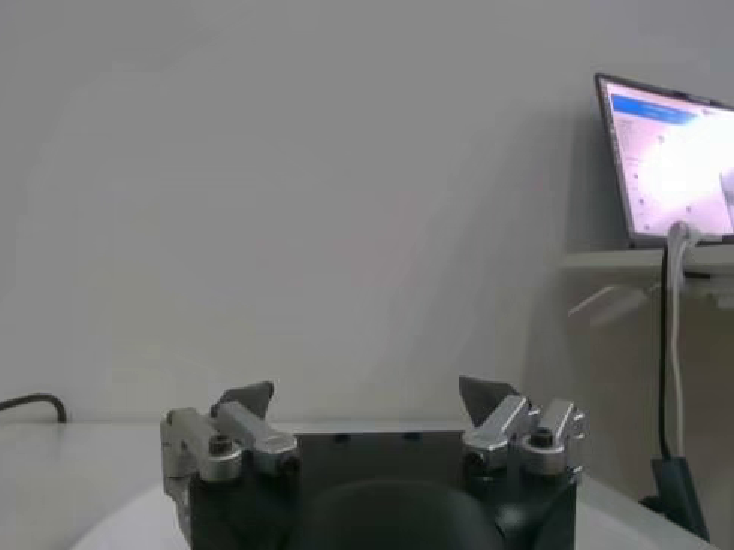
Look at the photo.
- From where this photo was taken, how far away is the surface at (520,93)?
[a] 6.7 inches
[b] 14.1 inches
[c] 29.7 inches
[d] 62.6 inches
- c
- What's the depth of the surface at (27,70) in this frame?
[a] 41.7 inches
[b] 20.0 inches
[c] 86.7 inches
[d] 180.5 inches
- b
- Report the depth value at the surface at (265,189).
[a] 48.7 inches
[b] 98.5 inches
[c] 24.0 inches
- c
- Could you work out the distance between the surface at (494,471) and the surface at (520,93)?
[a] 28.3 inches
[b] 17.5 inches
- a
- Is the camera closer to the surface at (124,78) than to the surface at (383,461)?
[a] Yes
[b] No
- b
